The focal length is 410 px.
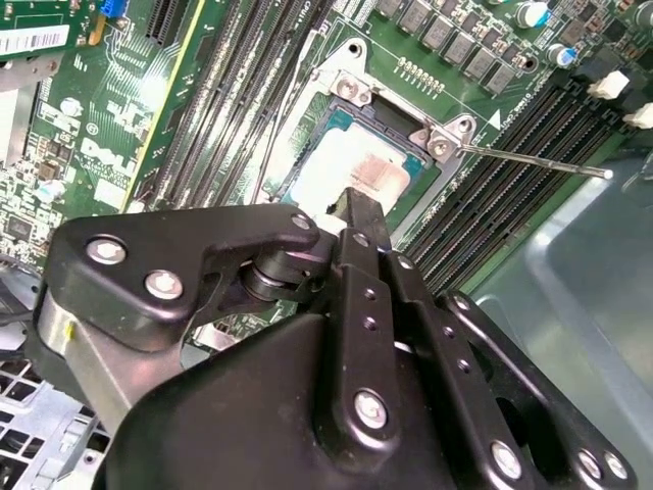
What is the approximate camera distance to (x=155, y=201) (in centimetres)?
18.9

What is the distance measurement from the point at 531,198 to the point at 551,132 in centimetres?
3.2

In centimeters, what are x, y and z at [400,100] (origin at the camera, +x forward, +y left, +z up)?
(16.5, -3.1, 5.8)

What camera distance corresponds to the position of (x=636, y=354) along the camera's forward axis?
13.2 centimetres

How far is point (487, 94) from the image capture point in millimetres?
166

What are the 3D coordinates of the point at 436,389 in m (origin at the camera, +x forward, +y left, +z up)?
(0.083, -0.023, -0.030)

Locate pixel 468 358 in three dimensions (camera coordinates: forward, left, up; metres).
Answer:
(0.091, -0.033, -0.027)

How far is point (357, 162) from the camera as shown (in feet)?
0.579

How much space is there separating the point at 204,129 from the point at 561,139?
15.3cm

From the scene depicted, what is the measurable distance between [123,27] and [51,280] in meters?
0.132

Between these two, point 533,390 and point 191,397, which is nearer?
point 191,397

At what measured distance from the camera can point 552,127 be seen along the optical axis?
0.168 m

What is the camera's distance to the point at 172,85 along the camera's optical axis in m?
0.139

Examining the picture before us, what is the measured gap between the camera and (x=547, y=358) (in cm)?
16.0

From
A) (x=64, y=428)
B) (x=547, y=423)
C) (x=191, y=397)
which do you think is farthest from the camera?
(x=64, y=428)

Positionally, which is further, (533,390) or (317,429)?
(533,390)

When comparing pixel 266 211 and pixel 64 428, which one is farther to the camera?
pixel 64 428

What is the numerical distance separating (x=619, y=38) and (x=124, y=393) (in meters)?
0.198

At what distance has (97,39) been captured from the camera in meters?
0.153

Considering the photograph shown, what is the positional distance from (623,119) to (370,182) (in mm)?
102

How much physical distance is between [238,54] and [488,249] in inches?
5.74

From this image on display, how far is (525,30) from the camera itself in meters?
0.153

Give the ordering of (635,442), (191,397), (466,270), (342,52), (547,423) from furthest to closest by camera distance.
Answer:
(466,270) > (342,52) > (635,442) > (547,423) > (191,397)
